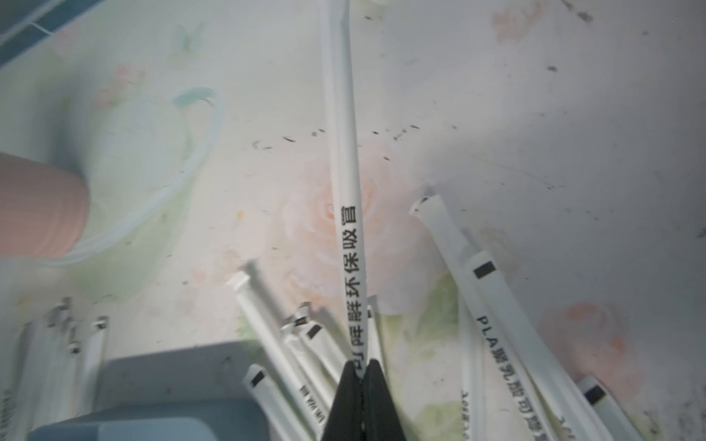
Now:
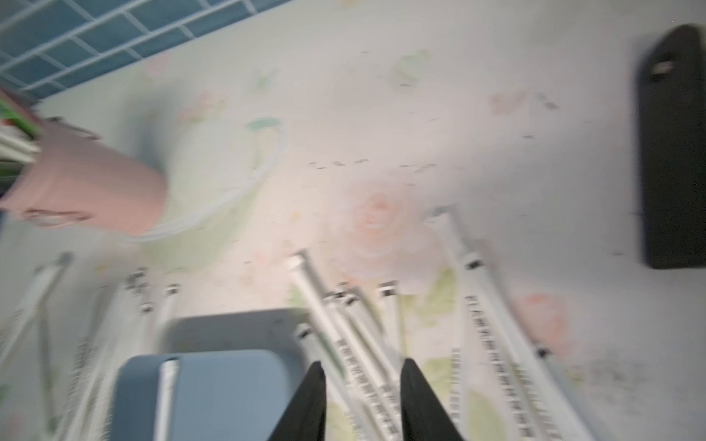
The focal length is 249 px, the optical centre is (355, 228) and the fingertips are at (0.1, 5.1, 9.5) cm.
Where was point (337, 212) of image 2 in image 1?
[291, 206]
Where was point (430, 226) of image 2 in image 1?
[417, 216]
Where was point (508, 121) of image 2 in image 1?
[519, 49]
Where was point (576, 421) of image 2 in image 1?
out of view
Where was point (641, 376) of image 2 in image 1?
out of view
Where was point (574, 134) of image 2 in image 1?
[619, 58]
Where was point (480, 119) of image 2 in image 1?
[478, 53]
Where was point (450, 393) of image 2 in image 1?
out of view
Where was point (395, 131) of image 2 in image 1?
[359, 85]
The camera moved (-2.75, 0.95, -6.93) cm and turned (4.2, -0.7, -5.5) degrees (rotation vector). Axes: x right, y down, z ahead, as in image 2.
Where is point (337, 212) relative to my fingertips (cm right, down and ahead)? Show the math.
In image 1: (291, 206)
Lens distortion: small
Without the rotation = (291, 206) rotated by (-4.2, 0.7, 5.5) degrees = (296, 218)
Shift in x = 296 - 337 = -41 px
Pixels from centre = 296 - 355 = -59 px
Depth = (focal length × move right - pixels from centre × move ahead) / shift = (249 × (-2.75) - (-59) × (-6.93)) / (-41) = (-684.75 - 408.87) / (-41) = -1093.62 / (-41) = 26.7 cm
Right of the camera = (x - centre x) × depth / focal length = (337 - 355) × 26.7 / 249 = -1.9 cm
Down from the camera = (y - centre y) × depth / focal length = (212 - 228) × 26.7 / 249 = -1.7 cm
From the fingertips = (right, down, depth) - fingertips = (-1.9, -1.7, 26.7) - (0.1, 5.1, 9.5) = (-2.0, -6.8, 17.2) cm
Would closing now pinch that exact spot? no
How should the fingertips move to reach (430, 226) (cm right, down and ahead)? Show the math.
In image 1: (417, 216)
Lens distortion: small
Without the rotation = (417, 216) rotated by (-4.2, 0.7, 5.5) degrees = (420, 240)
Shift in y = 240 - 226 = 14 px
Pixels from centre = 240 - 228 = 12 px
Depth = (focal length × move down - pixels from centre × move ahead) / shift = (249 × 0.95 - 12 × (-6.93)) / 14 = (236.55 - (-83.16)) / 14 = 319.71 / 14 = 22.8 cm
Right of the camera = (x - centre x) × depth / focal length = (430 - 355) × 22.8 / 249 = 6.9 cm
Down from the camera = (y - centre y) × depth / focal length = (226 - 228) × 22.8 / 249 = -0.2 cm
From the fingertips = (right, down, depth) - fingertips = (6.9, -0.2, 22.8) - (0.1, 5.1, 9.5) = (6.8, -5.3, 13.3) cm
Would closing now pinch that exact spot? no
